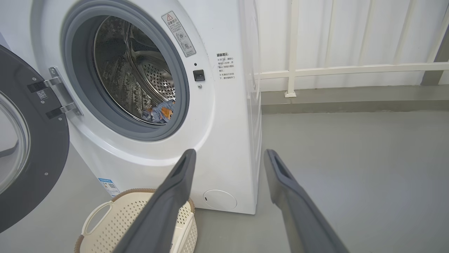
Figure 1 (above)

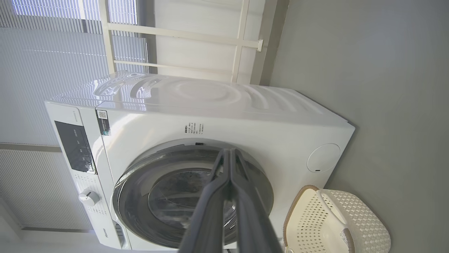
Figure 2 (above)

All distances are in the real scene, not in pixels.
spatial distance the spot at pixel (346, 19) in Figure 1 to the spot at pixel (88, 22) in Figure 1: 1.139 m
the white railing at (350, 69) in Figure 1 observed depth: 0.995 m
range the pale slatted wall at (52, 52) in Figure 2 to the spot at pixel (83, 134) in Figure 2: 1.172 m
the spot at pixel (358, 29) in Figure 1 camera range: 0.899 m
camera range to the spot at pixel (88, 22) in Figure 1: 0.343 m
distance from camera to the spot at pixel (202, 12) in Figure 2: 1.001 m
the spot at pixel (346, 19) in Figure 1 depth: 0.888 m
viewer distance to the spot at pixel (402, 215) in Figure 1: 0.472 m
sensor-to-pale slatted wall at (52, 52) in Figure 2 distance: 1.076 m
